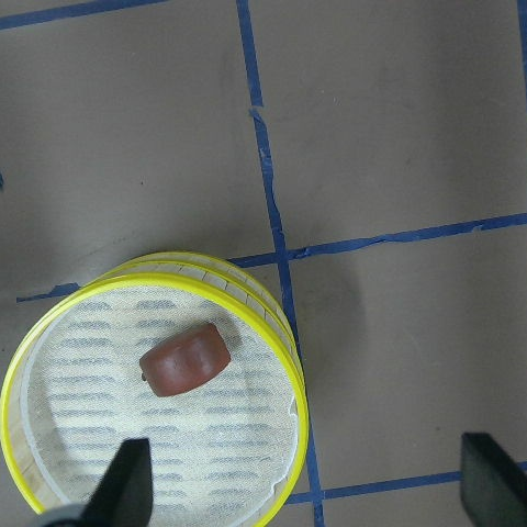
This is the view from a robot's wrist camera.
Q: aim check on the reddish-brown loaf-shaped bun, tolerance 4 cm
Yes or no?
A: no
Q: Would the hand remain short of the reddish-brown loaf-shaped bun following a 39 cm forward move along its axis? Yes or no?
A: no
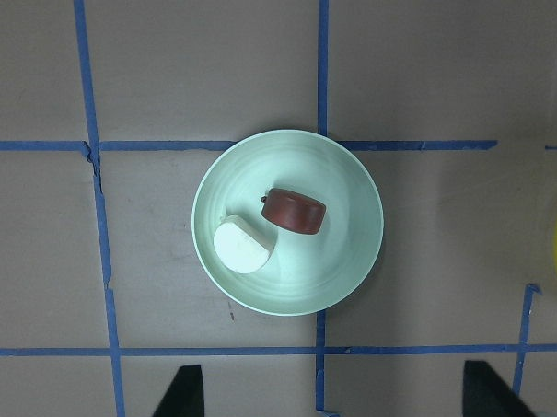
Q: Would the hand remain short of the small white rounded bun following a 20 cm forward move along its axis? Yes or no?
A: yes
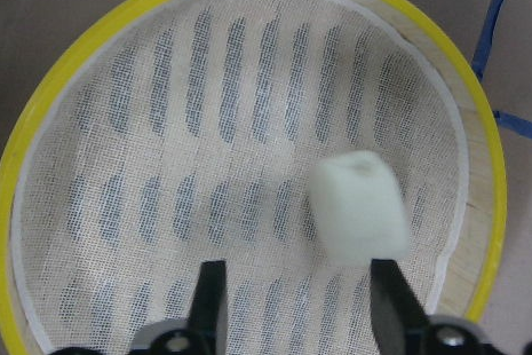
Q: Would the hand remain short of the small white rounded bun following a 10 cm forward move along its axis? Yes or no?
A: no
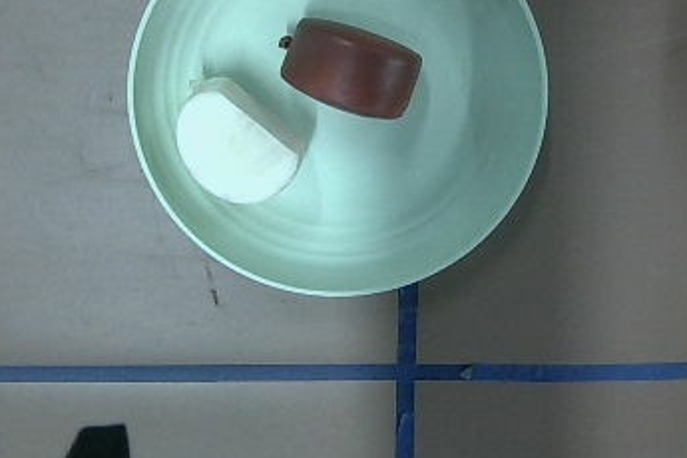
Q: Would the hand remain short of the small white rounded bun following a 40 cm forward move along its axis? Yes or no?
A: no
